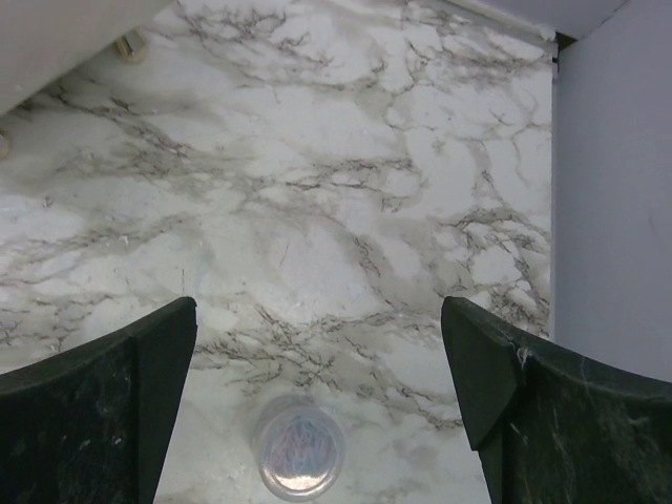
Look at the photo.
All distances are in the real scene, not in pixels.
distance from pixel (314, 254) to pixel (551, 378) is roughly 0.283 metres
distance from pixel (634, 156) to pixel (34, 77) is roughly 0.502 metres
distance from pixel (648, 253) to pixel (6, 413) is roughly 0.468 metres
From the viewpoint of this photo, pixel (6, 413) is 0.062 metres away.
Of the two, pixel (634, 156) and pixel (34, 77), the farther is pixel (634, 156).
Pixel (327, 284) sits 0.353 metres from the camera.
